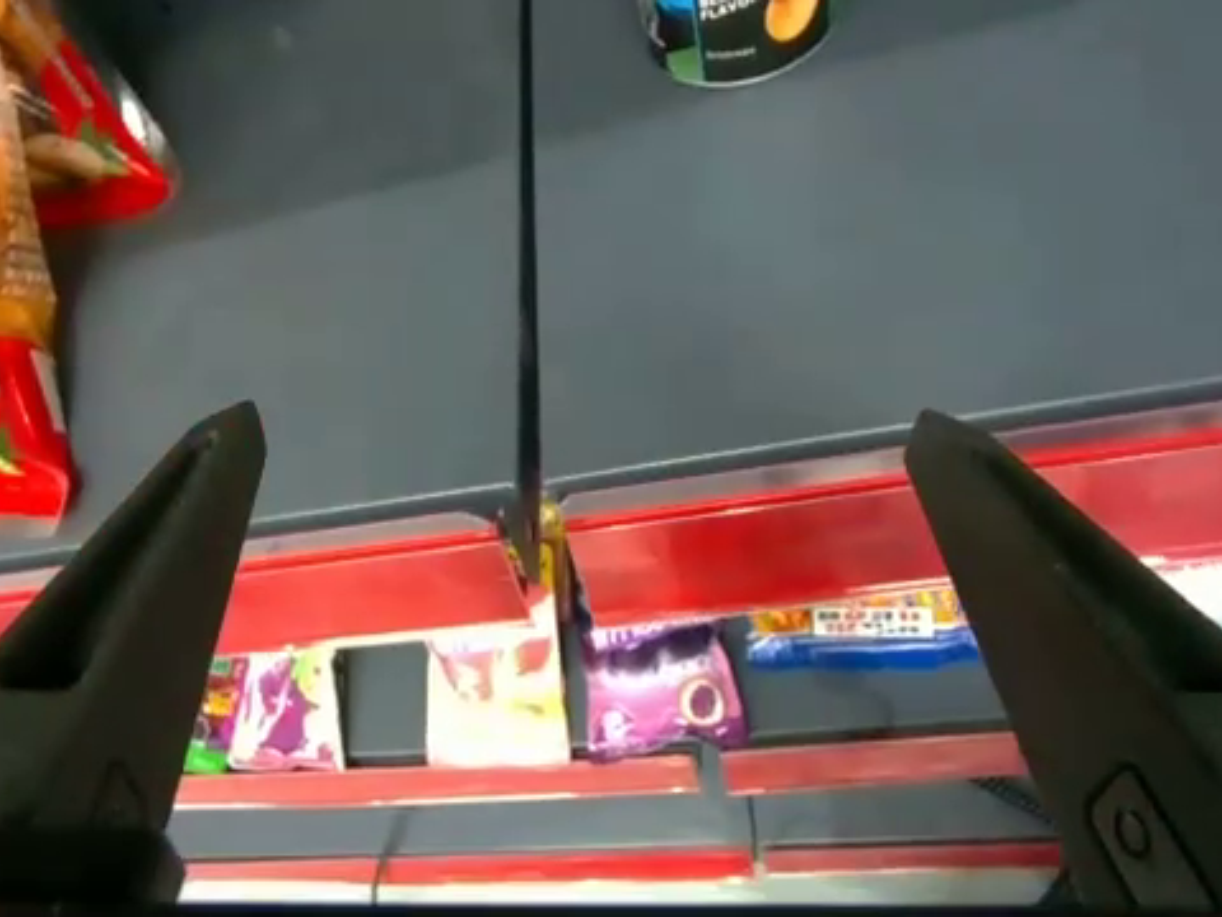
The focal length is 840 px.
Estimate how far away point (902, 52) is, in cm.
26.8
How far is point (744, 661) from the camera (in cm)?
58.7
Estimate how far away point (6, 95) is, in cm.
29.9
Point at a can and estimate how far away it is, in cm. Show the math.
Location: (724, 42)
Opposite edges: (650, 43), (818, 43)
Apparent span = 818 − 650 = 168 px
Physical span ≈ 5.5 cm
Distance = focal length × physical span / apparent span = 840 × 5.5 / 168 = 27.5 cm
